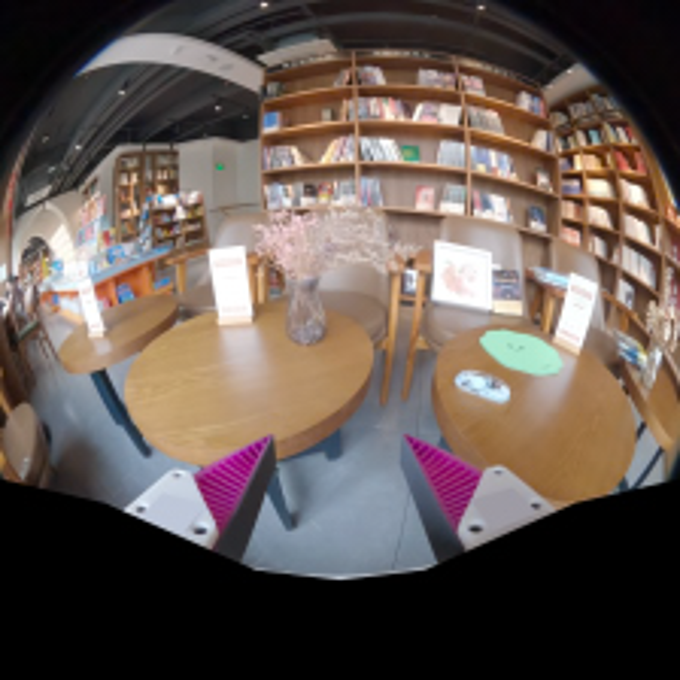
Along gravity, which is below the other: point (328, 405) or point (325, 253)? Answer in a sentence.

Point (328, 405) is lower.

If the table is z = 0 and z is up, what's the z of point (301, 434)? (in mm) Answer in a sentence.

It's 0 millimetres up.

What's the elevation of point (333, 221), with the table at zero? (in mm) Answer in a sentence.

Its height is 270 millimetres.

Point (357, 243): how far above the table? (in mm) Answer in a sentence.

Its height is 225 millimetres.

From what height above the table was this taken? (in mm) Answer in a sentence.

It's 308 millimetres up.

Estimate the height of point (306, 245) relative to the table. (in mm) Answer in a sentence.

It's 227 millimetres up.

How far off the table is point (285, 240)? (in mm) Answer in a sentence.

Its height is 241 millimetres.

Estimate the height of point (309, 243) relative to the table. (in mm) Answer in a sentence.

It's 232 millimetres up.

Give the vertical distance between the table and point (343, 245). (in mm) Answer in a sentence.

Its height is 221 millimetres.

